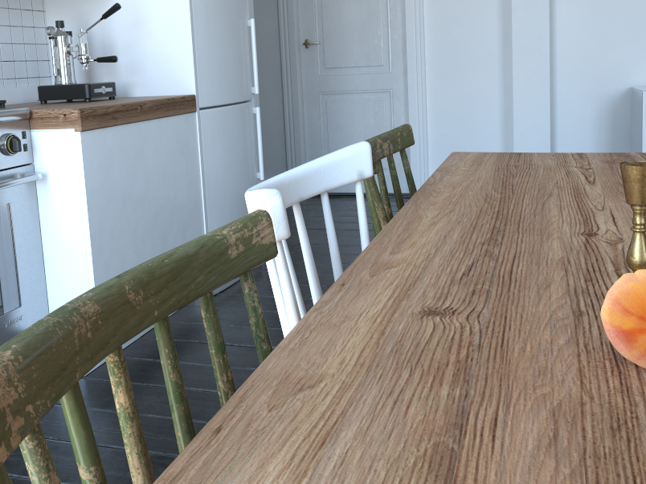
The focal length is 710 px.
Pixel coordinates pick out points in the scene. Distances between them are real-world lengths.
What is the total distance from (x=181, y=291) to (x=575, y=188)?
0.97m

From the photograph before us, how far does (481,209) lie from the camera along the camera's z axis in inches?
48.1

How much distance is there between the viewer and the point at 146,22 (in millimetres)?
2848

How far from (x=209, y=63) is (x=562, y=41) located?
2.59 meters

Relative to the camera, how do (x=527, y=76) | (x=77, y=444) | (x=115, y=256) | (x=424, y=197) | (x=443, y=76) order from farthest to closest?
(x=443, y=76) → (x=527, y=76) → (x=115, y=256) → (x=424, y=197) → (x=77, y=444)

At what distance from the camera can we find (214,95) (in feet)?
9.83

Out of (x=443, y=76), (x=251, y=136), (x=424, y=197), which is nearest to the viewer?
(x=424, y=197)

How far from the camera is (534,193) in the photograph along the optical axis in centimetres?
134

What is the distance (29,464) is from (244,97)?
2964 mm

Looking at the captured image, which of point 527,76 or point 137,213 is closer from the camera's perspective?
point 137,213

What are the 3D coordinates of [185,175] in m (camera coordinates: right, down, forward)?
(-0.55, -0.27, 2.82)

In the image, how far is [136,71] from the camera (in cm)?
292

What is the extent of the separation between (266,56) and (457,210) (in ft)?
13.5

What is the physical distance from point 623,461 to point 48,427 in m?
1.89

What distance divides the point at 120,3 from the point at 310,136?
2454 mm

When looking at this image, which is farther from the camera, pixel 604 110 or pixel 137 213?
pixel 604 110

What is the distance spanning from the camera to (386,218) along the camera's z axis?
1.32 m

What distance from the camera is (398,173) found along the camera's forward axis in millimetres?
5060

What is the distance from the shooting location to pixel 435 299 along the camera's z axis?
31.1 inches

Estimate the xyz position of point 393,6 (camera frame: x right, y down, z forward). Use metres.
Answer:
(0.49, -1.63, 4.77)

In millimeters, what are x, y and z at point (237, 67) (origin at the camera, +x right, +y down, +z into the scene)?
(-395, -805, 3188)

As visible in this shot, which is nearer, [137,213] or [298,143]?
[137,213]

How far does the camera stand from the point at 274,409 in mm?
561
